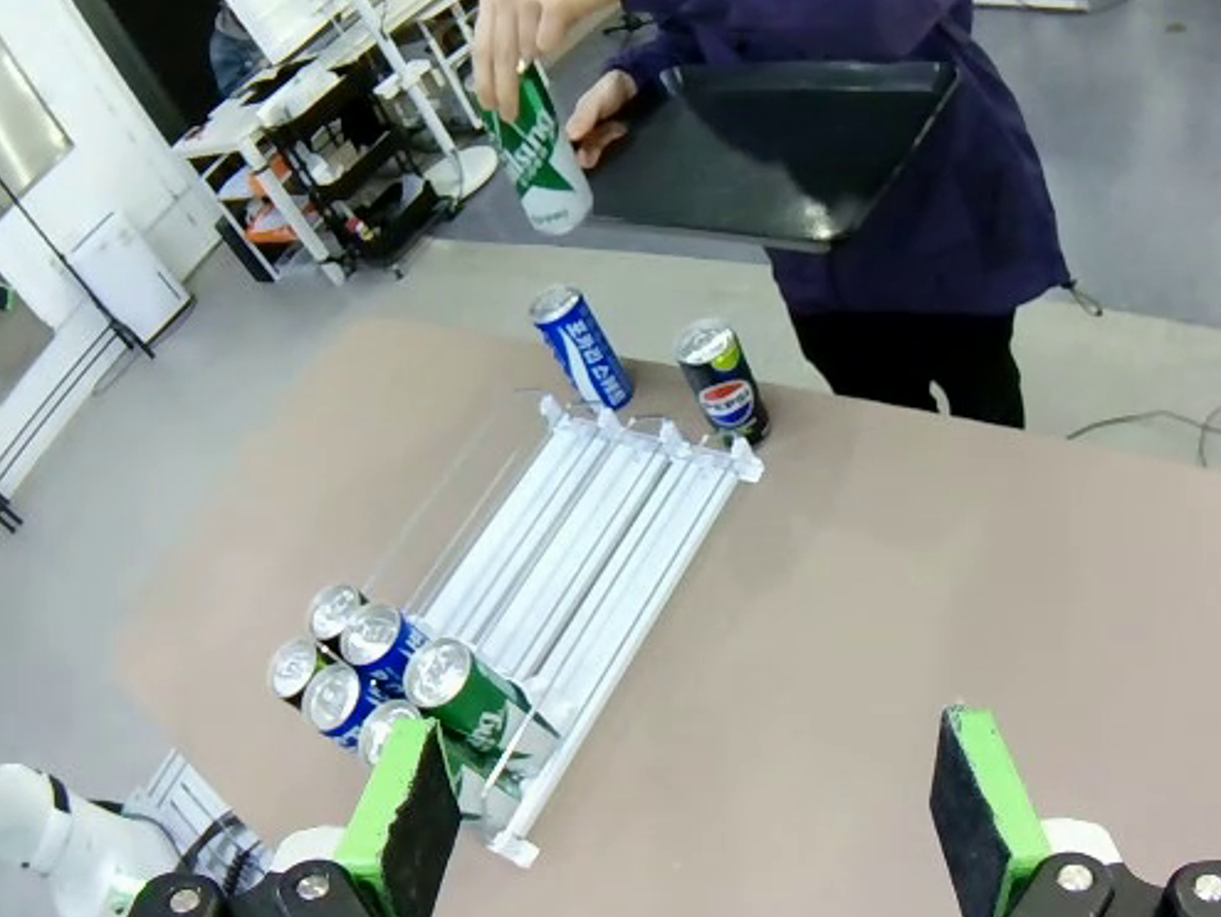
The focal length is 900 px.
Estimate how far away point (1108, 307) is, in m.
1.935
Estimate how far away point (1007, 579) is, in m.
0.621
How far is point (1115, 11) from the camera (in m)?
2.797
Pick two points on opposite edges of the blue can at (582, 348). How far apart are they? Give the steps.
Actual size ≈ 13.2 cm
Edges: (546, 290), (617, 405)
Size in the image = √((617 − 546)² + (405 − 290)²) = 135 px
